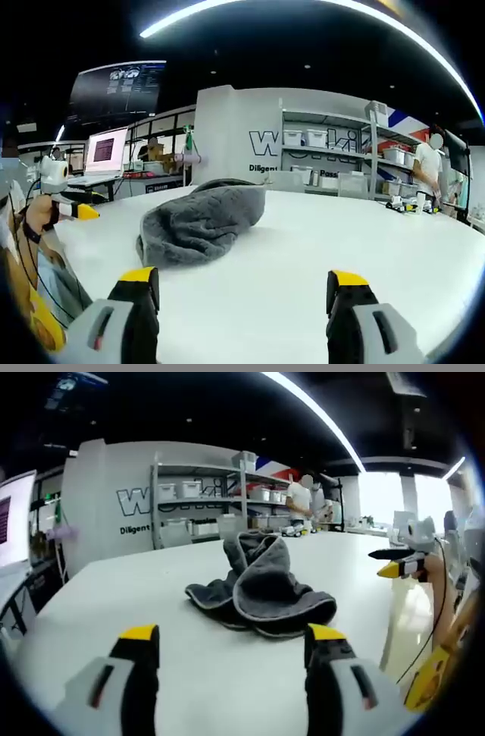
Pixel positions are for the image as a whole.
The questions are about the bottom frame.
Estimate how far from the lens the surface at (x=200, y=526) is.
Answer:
The depth is 2410 mm.
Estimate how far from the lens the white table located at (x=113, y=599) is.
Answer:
The depth is 308 mm.
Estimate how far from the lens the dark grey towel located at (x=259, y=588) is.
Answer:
The depth is 265 mm.
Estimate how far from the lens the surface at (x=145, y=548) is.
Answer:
The depth is 2381 mm.
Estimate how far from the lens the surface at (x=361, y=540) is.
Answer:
The depth is 968 mm.
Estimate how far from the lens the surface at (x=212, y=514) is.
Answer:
The depth is 3080 mm.
